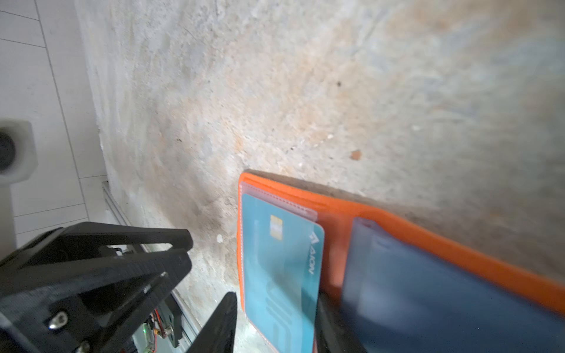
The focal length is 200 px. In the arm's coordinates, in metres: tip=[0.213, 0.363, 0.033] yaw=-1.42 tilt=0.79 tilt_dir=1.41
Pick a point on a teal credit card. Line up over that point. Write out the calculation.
Teal credit card: at (281, 260)
Spot straight below the gripper: (285, 291)
Offset right in the picture ≈ -0.003 m
Offset up in the picture ≈ 0.016 m
Picture right, in the arm's axes = (cos(yaw), sin(yaw)) = (cos(-1.42), sin(-1.42)) = (0.150, -0.989)
Picture up, in the arm's axes = (-sin(yaw), cos(yaw)) = (0.989, 0.150)
Move = offset right · picture right + offset up · picture up = -0.003 · (0.150, -0.989) + 0.016 · (0.989, 0.150) = (0.015, 0.005) m
Target = tip + move = (0.213, 0.363) + (0.015, 0.005) = (0.228, 0.368) m
Length of the move = √(0.015² + 0.005²) = 0.016 m
Lined up to begin with (within 0.02 m)? 0.016 < 0.02, so yes
